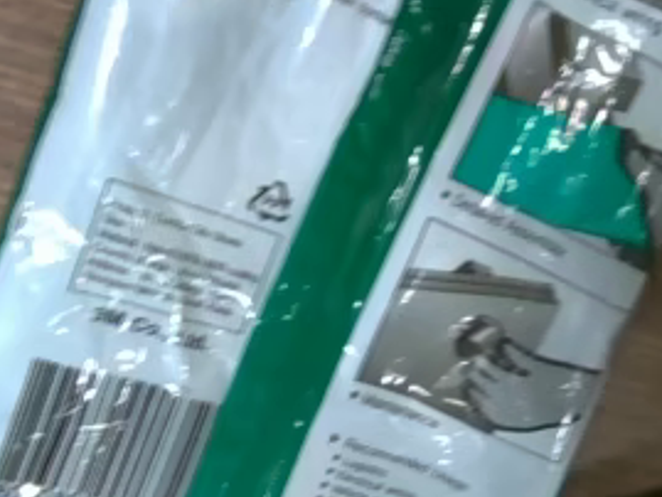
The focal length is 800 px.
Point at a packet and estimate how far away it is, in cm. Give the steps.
Location: (407, 84)
Edges: (41, 128), (608, 349)
Apparent size = sqrt((608 - 41)^2 + (349 - 128)^2) = 609 px
Real size ≈ 12.1 cm
Depth = focal length * real size / apparent size = 800 * 12.1 / 609 = 15.9 cm
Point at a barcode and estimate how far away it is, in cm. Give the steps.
Location: (107, 434)
Edges: (11, 424), (189, 471)
Apparent size = sqrt((189 - 11)^2 + (471 - 424)^2) = 184 px
Real size ≈ 3.5 cm
Depth = focal length * real size / apparent size = 800 * 3.5 / 184 = 15.2 cm
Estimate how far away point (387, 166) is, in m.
0.159
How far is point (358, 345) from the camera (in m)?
0.169
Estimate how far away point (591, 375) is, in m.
0.178
